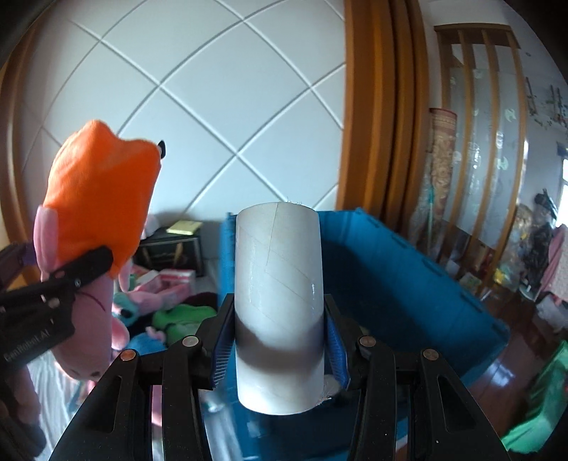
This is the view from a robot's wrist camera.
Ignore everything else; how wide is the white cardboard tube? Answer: 4.2cm.
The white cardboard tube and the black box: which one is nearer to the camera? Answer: The white cardboard tube.
